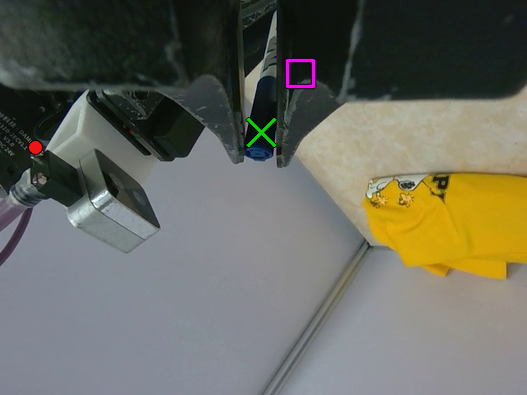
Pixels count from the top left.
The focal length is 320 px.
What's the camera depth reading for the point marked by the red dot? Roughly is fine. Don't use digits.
Nineteen centimetres.

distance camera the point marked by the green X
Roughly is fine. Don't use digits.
Thirteen centimetres.

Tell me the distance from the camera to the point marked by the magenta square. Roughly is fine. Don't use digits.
Five centimetres.

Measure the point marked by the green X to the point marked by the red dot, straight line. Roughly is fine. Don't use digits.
Fifteen centimetres.

